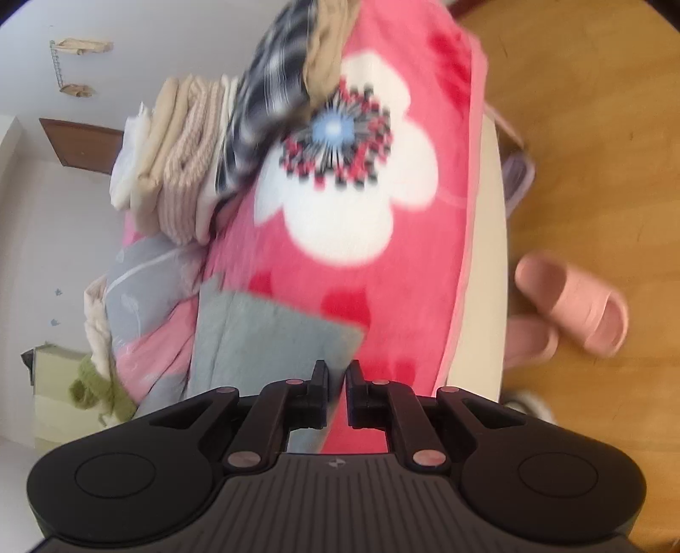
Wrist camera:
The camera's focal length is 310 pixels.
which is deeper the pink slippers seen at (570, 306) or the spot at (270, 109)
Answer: The pink slippers seen at (570, 306) is further away.
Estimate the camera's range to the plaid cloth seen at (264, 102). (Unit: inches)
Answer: The plaid cloth seen at (264, 102) sits about 10.2 inches away.
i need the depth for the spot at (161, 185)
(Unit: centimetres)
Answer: Depth: 40.5 centimetres.
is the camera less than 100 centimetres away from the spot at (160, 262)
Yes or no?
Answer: Yes.
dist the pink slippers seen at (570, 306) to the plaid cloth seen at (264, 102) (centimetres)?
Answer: Roughly 48.8 centimetres.
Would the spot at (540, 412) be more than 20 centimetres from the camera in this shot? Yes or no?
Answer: Yes.
